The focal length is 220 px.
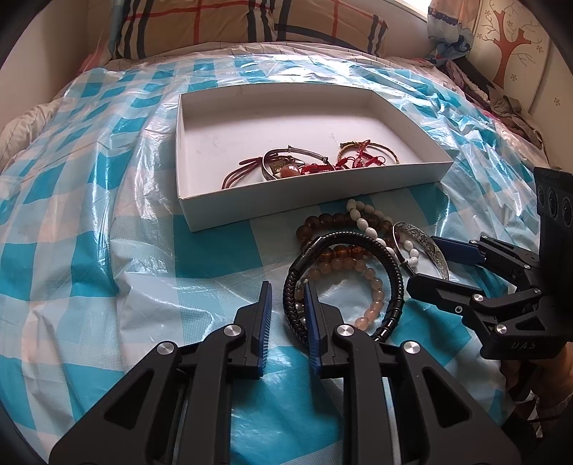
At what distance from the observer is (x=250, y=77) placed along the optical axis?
37.5 centimetres

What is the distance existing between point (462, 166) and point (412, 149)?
0.255ft

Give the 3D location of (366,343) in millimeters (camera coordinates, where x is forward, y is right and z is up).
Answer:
(69, 30, -40)

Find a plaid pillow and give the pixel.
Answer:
(250, 25)

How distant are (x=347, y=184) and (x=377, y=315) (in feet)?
0.329

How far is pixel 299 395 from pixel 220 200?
115 mm

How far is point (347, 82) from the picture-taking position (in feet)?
1.304

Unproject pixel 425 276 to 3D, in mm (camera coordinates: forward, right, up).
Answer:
(114, 87, -27)

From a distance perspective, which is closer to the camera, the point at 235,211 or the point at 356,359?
the point at 356,359

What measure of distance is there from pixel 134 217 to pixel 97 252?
0.140ft

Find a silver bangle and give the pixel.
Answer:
(297, 152)

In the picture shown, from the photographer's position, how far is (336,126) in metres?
0.255

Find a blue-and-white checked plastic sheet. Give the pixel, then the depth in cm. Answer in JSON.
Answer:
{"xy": [107, 250], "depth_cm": 12.8}

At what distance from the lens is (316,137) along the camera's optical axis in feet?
0.763

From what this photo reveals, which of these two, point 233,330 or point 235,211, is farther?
point 235,211

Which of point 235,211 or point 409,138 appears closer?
point 235,211

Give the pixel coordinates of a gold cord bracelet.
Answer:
(372,147)

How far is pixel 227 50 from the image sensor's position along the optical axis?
52.8 centimetres

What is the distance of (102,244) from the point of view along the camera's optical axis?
0.424ft

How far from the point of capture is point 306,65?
18.46 inches

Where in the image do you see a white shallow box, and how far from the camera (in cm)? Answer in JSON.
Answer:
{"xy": [201, 214], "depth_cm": 13.5}

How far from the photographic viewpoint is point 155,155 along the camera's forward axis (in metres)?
0.180
